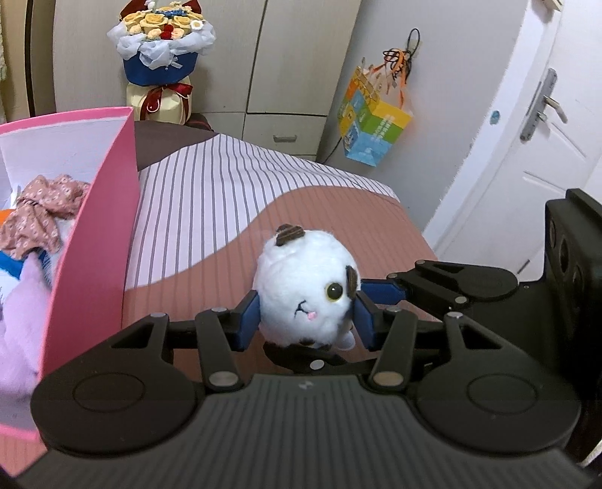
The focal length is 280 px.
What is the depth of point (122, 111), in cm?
21.7
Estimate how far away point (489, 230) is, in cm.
77.0
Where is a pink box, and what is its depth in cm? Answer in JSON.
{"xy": [94, 241], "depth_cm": 13.6}
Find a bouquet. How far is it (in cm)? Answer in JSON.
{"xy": [162, 49], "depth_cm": 44.9}
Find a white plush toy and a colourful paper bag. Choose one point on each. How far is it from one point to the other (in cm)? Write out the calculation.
White plush toy: pixel (301, 286), depth ≈ 13.8 cm
Colourful paper bag: pixel (373, 124), depth ≈ 66.5 cm
Offset across the image ≈ 34.9 cm
Depth offset = 66.5 − 13.8 = 52.7 cm
Total distance = √(offset across the image² + depth offset²) = √(34.9² + 52.7²) = 63.2 cm
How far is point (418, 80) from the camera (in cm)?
63.2
